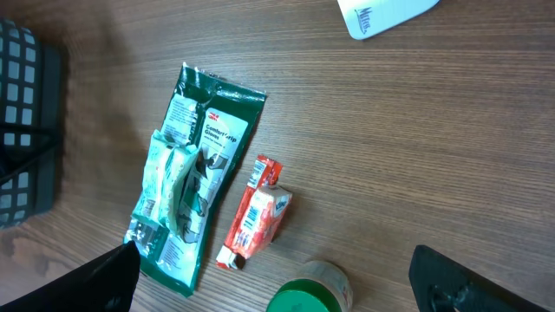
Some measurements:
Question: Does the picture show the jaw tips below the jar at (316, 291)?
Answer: No.

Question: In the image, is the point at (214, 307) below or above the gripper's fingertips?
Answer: The point at (214, 307) appears below the gripper's fingertips in the image.

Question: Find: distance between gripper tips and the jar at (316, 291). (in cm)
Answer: The gap is 16.9 centimetres.

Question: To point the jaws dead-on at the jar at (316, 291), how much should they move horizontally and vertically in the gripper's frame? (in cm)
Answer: Move 3.5 centimetres right and 13.3 centimetres down.

